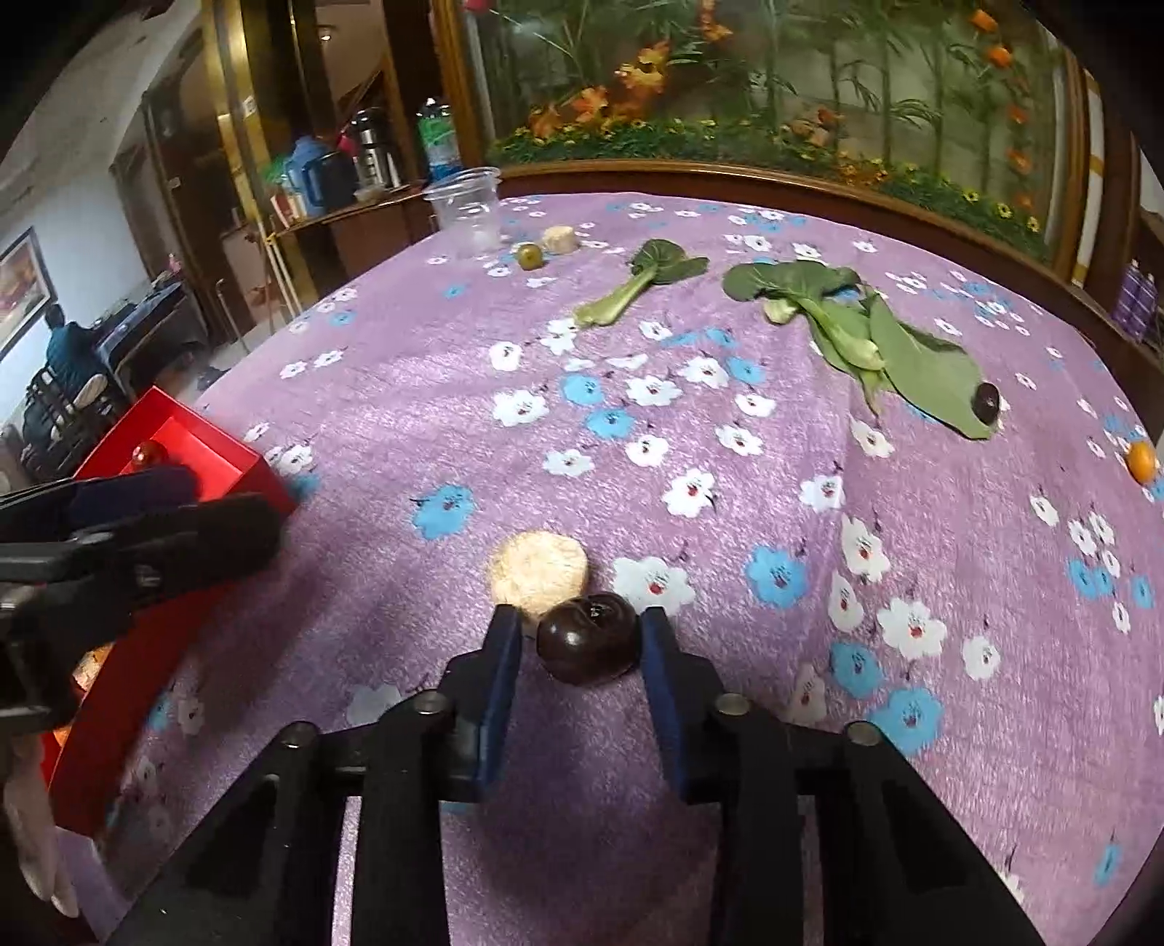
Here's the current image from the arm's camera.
1. Between the dark round fruit located at (588,638) and the purple flower-printed cloth, which is at greater depth?
I'd go with the purple flower-printed cloth.
2. Q: distance between the beige chunk located at (535,570) and the dark round fruit located at (588,638), in centimeters?
I'd say 3 centimeters.
3. width of the dark round fruit located at (588,638), in centimeters?
Around 3 centimeters, I'd say.
